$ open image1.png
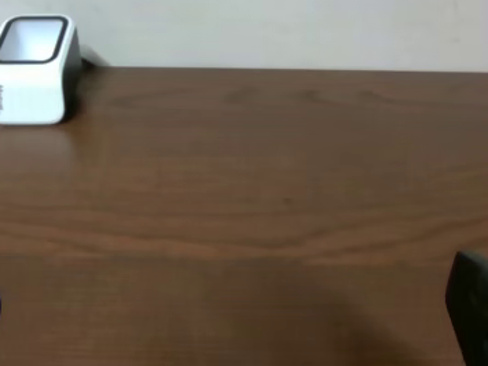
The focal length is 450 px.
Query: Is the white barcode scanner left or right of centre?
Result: left
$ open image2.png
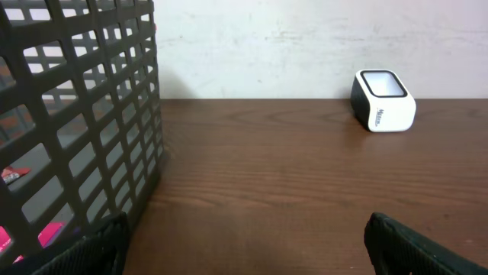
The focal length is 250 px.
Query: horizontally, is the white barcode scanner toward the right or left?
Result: right
